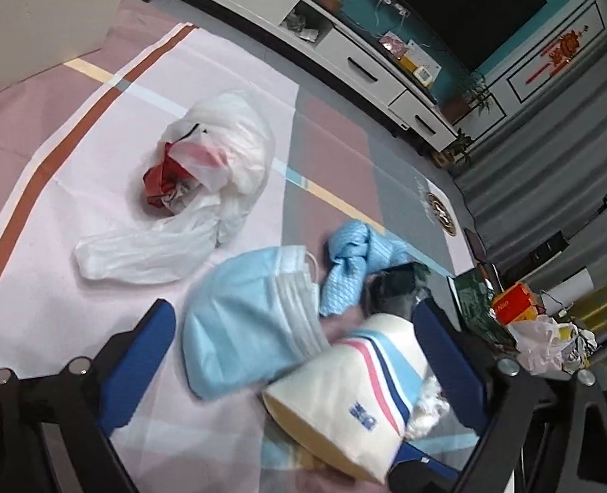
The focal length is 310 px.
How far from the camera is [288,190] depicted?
24.8cm

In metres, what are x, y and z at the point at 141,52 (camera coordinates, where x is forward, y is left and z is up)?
(0.209, 0.143, 0.168)

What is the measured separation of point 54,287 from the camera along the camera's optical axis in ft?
0.349

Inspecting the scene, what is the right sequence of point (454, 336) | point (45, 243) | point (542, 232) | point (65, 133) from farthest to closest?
point (542, 232)
point (65, 133)
point (45, 243)
point (454, 336)

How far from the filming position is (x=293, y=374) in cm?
14.5

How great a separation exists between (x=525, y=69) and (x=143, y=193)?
2.805m

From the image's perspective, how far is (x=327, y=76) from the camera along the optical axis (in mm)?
1655

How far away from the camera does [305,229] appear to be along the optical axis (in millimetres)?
237

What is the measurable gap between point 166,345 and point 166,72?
230mm

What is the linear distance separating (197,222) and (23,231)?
90 millimetres

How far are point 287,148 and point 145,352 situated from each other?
234 mm

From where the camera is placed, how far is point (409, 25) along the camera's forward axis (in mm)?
1567

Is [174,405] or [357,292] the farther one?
[357,292]

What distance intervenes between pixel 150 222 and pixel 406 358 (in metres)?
0.163

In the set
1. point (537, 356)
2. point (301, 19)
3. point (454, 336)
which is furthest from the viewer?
point (301, 19)

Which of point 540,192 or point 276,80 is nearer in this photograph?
point 276,80

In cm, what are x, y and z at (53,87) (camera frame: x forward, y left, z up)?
(13.8, 16.8, 10.2)

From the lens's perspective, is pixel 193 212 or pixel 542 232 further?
pixel 542 232

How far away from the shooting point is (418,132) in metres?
1.976

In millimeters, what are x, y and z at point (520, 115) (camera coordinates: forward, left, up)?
(2064, -1910, 1077)

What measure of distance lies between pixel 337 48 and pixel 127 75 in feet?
5.383

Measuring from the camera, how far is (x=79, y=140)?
0.143 meters

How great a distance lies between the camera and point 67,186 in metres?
0.128
